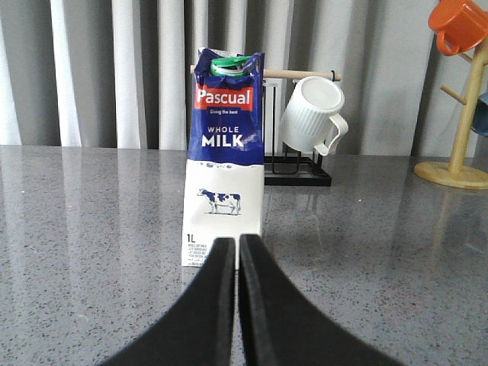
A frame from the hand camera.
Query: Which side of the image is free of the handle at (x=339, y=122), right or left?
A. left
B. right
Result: A
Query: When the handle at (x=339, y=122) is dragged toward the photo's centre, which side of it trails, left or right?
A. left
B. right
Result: B
